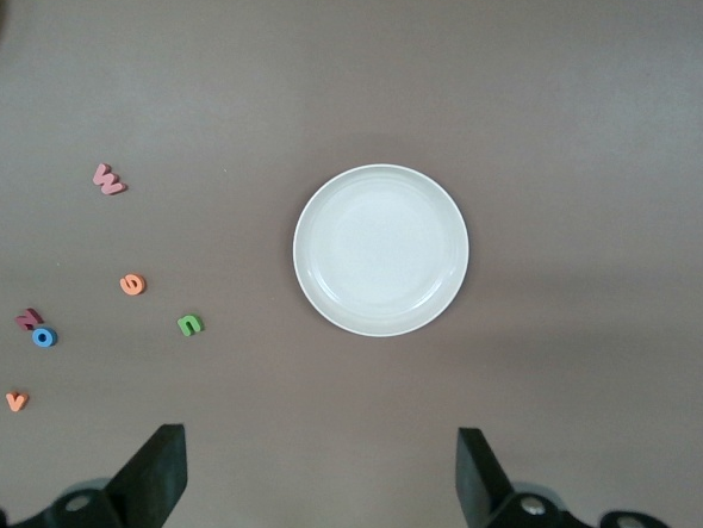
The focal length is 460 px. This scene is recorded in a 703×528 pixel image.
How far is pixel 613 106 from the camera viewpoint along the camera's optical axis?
50.5 cm

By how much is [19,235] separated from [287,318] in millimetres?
341

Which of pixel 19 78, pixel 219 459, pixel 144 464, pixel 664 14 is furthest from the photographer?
pixel 219 459

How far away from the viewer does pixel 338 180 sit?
51.2 cm

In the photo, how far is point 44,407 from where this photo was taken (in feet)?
1.98

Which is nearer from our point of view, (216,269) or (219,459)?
(216,269)

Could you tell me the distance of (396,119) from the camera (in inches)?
20.37

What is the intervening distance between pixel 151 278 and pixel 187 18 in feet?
0.98

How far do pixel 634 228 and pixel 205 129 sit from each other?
50.8 cm

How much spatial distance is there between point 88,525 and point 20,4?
2.023 feet

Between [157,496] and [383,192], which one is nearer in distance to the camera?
[157,496]

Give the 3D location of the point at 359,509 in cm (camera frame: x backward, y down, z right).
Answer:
(-61.5, 33.2, 1.0)

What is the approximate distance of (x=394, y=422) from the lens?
58.8 centimetres

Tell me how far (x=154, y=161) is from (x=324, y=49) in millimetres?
233

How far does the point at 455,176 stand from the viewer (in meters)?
0.53

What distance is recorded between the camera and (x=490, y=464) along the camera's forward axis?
0.12 metres

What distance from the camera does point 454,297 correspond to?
552mm

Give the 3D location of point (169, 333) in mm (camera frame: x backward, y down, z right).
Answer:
(-577, 87, -228)

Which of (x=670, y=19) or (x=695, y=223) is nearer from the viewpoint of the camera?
(x=670, y=19)

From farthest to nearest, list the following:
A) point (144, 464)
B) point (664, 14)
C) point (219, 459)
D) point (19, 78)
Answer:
point (219, 459)
point (19, 78)
point (664, 14)
point (144, 464)

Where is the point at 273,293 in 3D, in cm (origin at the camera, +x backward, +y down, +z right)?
(-56.2, 3.6, -9.5)

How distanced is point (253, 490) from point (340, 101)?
0.51 metres

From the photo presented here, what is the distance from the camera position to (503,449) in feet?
1.93
